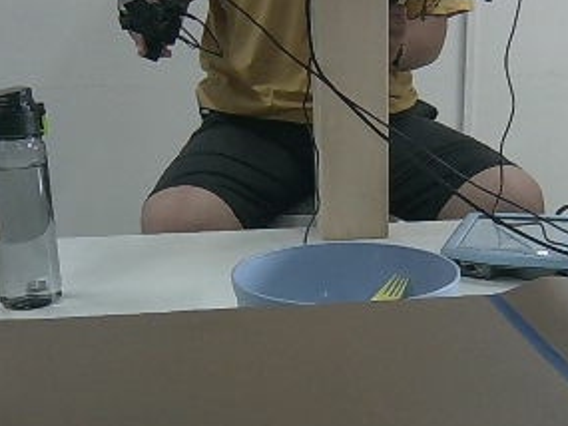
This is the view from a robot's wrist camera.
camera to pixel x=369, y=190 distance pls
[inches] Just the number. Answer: 50.1
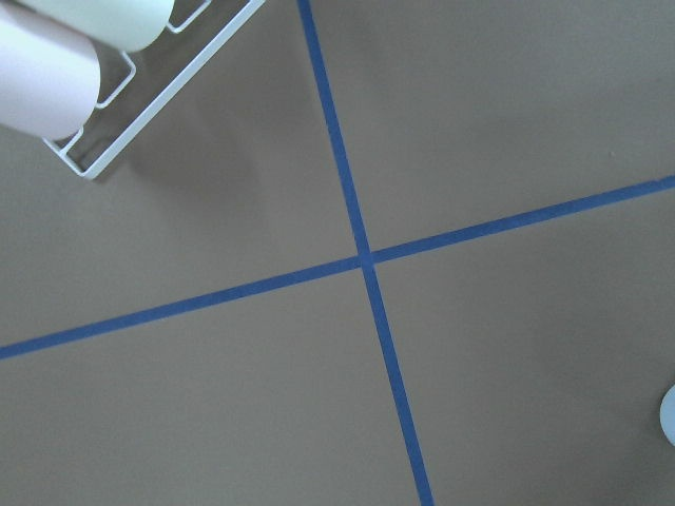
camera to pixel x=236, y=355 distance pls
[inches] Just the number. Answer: 15.3
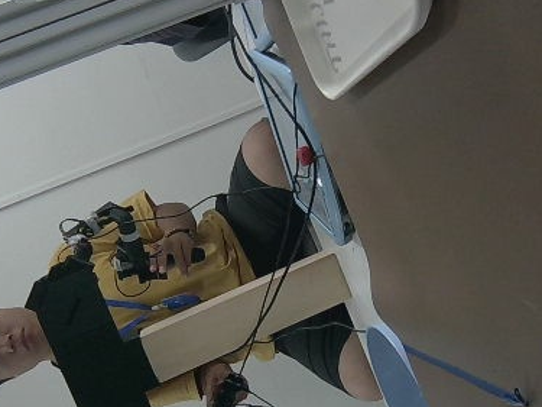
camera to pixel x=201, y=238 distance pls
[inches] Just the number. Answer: 65.9
